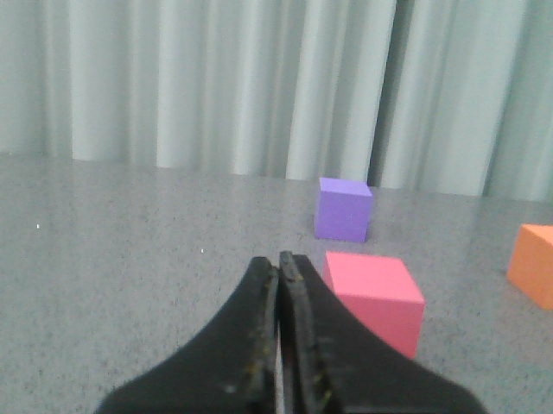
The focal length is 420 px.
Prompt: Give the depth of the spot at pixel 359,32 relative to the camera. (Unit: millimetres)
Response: 704 millimetres

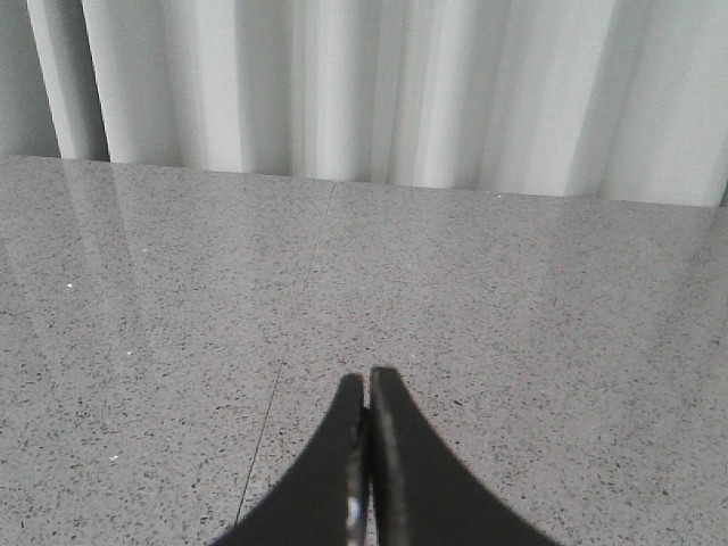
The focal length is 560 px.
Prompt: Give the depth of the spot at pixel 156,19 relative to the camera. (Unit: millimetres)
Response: 637 millimetres

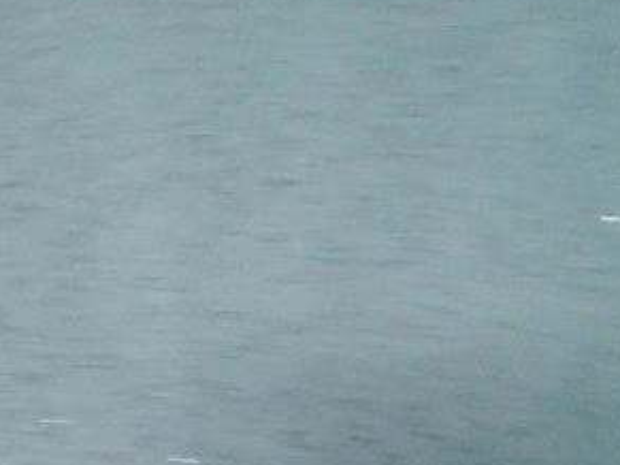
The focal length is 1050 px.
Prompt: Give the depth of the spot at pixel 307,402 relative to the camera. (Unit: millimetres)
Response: 347 millimetres

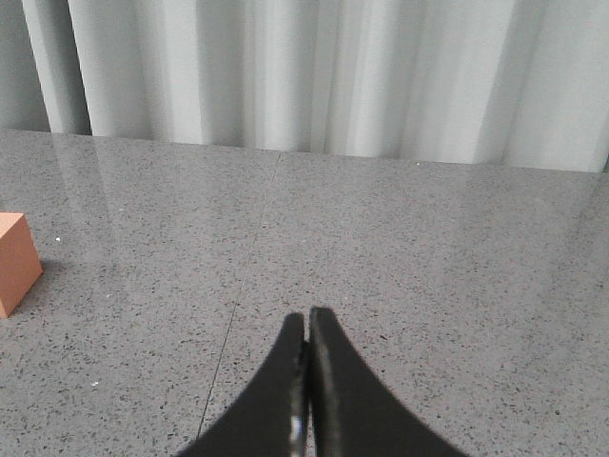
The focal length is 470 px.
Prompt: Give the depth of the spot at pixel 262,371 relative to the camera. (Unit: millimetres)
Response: 85 millimetres

